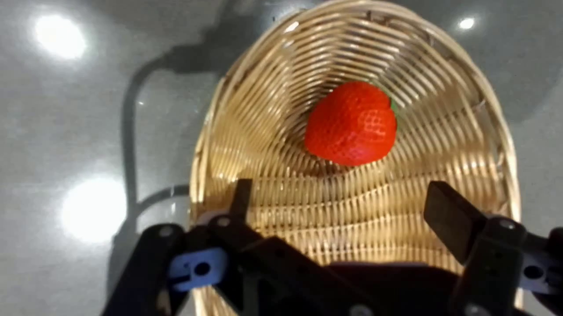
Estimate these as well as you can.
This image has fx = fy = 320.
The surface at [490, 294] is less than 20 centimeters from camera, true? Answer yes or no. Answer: Yes.
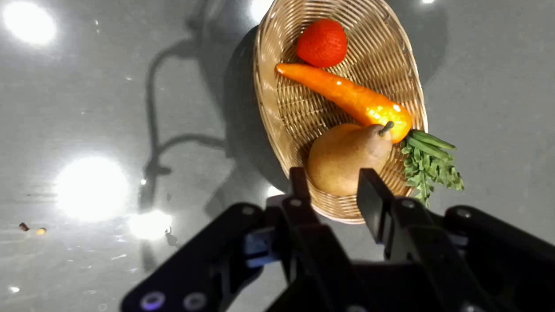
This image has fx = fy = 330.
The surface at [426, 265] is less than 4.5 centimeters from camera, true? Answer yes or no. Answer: No.
